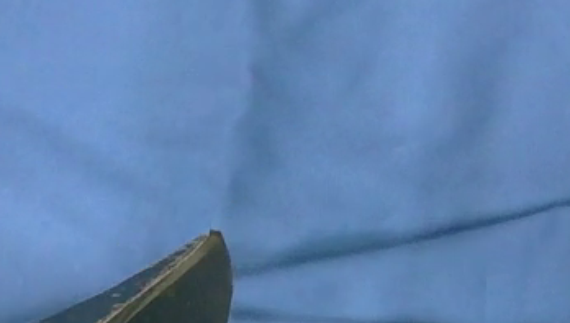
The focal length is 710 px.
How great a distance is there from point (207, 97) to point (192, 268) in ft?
0.596

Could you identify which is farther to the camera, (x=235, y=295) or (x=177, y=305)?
(x=235, y=295)

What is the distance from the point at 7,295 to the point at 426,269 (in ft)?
0.532

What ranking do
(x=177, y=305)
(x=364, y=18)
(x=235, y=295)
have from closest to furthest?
(x=177, y=305) → (x=235, y=295) → (x=364, y=18)

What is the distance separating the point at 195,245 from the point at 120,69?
18.3 cm

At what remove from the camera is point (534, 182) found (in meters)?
0.295

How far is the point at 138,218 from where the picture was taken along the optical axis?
296 millimetres

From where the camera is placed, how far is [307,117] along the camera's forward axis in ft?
0.987

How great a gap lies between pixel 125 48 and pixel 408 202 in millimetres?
132

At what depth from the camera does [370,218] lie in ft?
0.966

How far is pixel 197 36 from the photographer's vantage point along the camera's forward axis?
306 mm

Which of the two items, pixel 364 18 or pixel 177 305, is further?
pixel 364 18

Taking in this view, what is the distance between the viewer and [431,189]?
29.6 centimetres

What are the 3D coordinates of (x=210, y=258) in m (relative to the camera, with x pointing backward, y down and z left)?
(-0.136, 0.018, 0.013)

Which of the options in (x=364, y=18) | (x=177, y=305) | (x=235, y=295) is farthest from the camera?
(x=364, y=18)

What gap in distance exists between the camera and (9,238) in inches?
11.61

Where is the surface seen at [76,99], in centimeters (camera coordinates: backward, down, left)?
(-30.3, -2.5, 8.1)

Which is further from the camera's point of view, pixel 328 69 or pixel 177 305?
pixel 328 69

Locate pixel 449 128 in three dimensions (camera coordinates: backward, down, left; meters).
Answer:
(-0.299, -0.014, -0.071)

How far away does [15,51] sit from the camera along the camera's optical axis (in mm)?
306

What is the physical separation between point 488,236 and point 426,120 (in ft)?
0.185

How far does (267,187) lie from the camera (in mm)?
297

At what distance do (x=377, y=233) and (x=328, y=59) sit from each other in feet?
0.251
